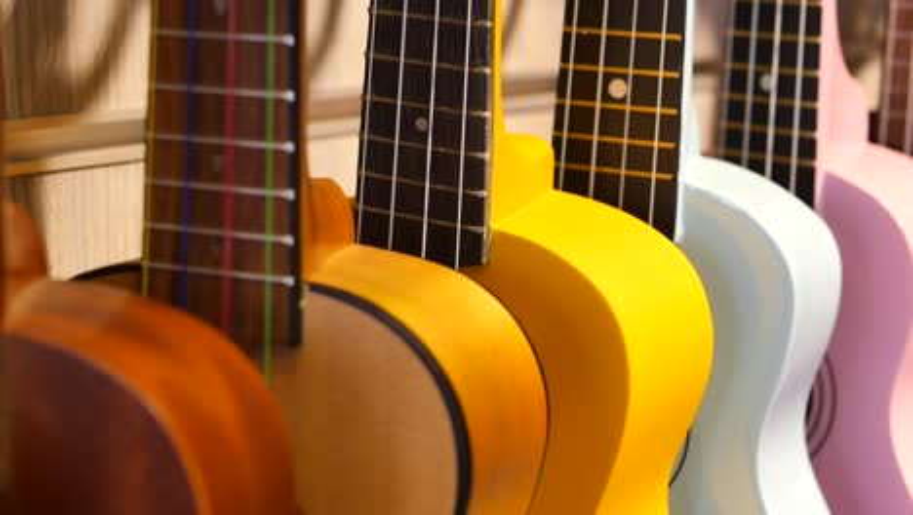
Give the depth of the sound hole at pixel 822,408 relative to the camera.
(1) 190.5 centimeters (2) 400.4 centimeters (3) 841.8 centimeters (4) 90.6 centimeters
(4) 90.6 centimeters
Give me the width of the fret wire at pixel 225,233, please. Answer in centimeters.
0.2 centimeters
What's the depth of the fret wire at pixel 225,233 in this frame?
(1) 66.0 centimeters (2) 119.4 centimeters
(1) 66.0 centimeters
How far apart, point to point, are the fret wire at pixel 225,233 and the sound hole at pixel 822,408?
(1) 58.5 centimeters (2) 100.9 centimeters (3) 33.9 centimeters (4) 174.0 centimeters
(3) 33.9 centimeters
